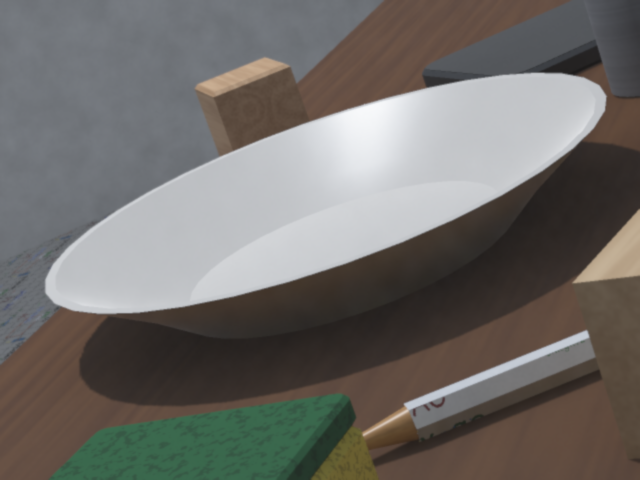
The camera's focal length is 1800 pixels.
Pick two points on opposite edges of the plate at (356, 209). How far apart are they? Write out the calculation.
Physical size ~ 14.3 cm
Edges: (65, 307), (589, 132)
Size in the image = sqrt((589 - 65)**2 + (307 - 132)**2) = 552 px
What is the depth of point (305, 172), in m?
0.57
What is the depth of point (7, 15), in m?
4.00
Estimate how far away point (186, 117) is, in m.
4.20
